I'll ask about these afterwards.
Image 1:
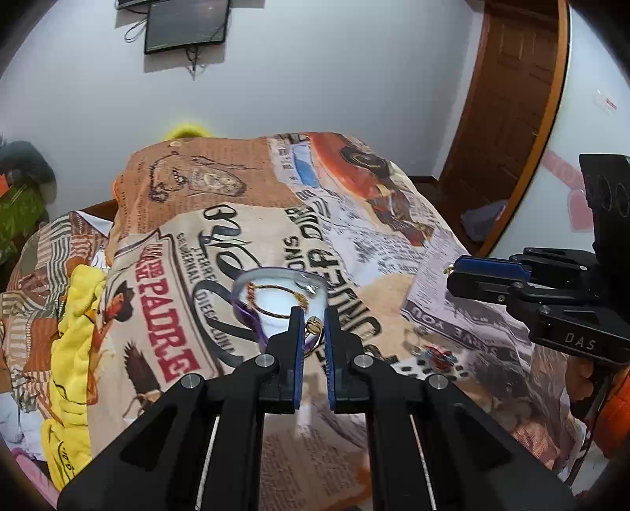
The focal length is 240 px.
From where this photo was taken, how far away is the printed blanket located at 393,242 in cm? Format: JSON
{"result_cm": 36.6}
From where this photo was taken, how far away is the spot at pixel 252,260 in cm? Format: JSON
{"result_cm": 28.9}
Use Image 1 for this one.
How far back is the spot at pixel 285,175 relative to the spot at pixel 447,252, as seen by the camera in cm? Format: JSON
{"result_cm": 20.9}
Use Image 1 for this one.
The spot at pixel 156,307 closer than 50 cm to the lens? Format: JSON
{"result": true}
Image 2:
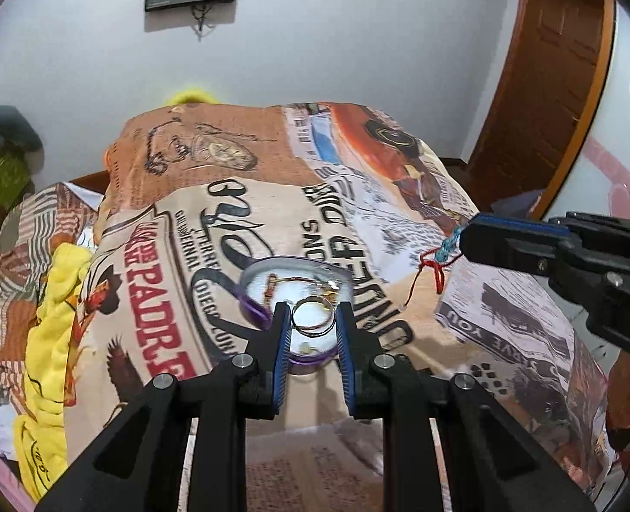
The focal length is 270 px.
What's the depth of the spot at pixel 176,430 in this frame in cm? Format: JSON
{"result_cm": 5.5}
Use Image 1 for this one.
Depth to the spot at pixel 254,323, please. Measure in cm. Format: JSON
{"result_cm": 21.6}
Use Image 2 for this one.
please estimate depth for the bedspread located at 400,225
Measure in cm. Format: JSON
{"result_cm": 34.1}
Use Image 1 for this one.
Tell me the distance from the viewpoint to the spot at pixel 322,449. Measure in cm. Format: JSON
{"result_cm": 13.9}
